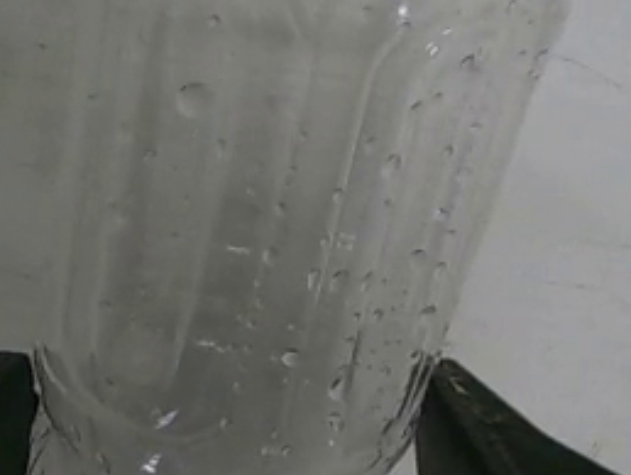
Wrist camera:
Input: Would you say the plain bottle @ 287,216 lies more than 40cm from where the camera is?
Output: Nope
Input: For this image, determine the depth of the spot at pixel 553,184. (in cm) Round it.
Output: Approximately 19cm
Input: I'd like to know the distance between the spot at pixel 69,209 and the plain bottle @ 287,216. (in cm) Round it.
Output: Approximately 4cm
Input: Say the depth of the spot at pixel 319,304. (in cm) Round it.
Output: Approximately 16cm
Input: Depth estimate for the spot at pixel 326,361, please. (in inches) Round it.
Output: Approximately 7in
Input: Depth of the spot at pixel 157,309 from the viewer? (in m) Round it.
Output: Approximately 0.16m
